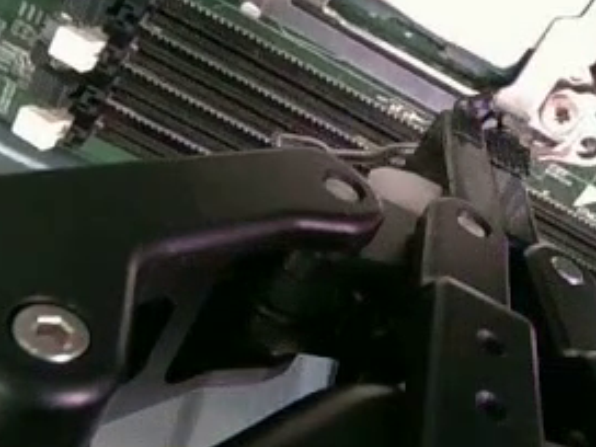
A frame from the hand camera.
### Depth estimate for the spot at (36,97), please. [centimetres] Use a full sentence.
The spot at (36,97) appears at a camera distance of 18.1 centimetres.

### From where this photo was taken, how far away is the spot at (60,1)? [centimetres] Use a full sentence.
From where the picture was taken, the spot at (60,1) is about 18.8 centimetres away.

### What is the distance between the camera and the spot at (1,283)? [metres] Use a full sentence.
The distance from the camera to the spot at (1,283) is 0.077 metres.

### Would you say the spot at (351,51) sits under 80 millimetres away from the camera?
No

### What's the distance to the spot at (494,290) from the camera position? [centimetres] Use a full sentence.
In this image, the depth of the spot at (494,290) is roughly 10.9 centimetres.

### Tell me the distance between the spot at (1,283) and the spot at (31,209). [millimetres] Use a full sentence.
The vector from the spot at (1,283) to the spot at (31,209) has a length of 12 millimetres.

